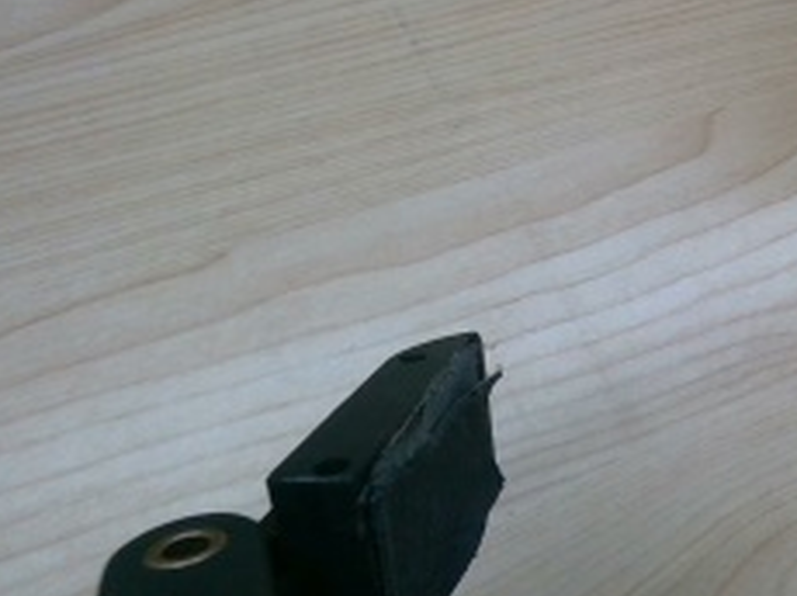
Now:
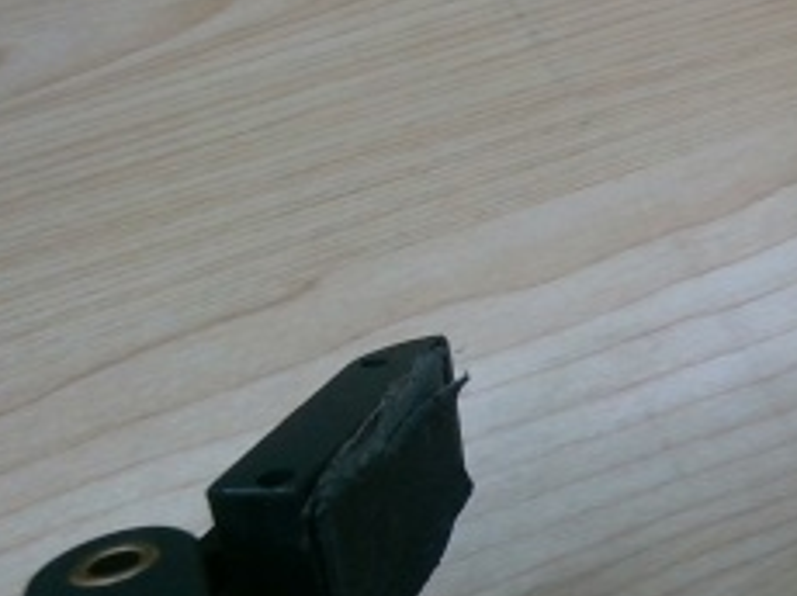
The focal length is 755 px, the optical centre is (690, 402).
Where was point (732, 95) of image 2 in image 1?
[582, 108]
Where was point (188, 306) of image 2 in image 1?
[114, 270]
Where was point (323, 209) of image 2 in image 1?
[230, 191]
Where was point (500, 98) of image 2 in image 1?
[385, 100]
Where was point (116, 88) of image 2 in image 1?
[29, 69]
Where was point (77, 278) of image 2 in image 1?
[9, 242]
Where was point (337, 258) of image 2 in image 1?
[243, 234]
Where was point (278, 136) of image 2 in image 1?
[187, 124]
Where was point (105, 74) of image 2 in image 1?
[18, 55]
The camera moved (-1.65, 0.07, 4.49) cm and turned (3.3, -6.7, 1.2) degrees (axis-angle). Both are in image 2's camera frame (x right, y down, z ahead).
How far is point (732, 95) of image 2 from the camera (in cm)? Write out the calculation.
Match in image 1: (582, 108)
Lens distortion: small
Corrected for the turn = (582, 108) rotated by (-3.3, 6.7, -1.2) degrees = (667, 161)
Disparity in y = 161 - 95 = 66 px
Pixels from centre = 161 - 402 = -241 px
Depth = (focal length × move down - pixels from centre × move ahead) / disparity = (755 × 0.07 - (-241) × 4.49) / 66 = (52.85 - (-1082.09)) / 66 = 1134.94 / 66 = 17.2 cm
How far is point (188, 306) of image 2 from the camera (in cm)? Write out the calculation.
Match in image 1: (114, 270)
Lens distortion: small
Corrected for the turn = (114, 270) rotated by (-3.3, 6.7, -1.2) degrees = (244, 333)
Disparity in x = 244 - 188 = 56 px
Pixels from centre = 244 - 690 = -446 px
Depth = (focal length × move right - pixels from centre × move ahead) / disparity = (755 × (-1.65) - (-446) × 4.49) / 56 = (-1245.75 - (-2002.54)) / 56 = 756.79 / 56 = 13.5 cm
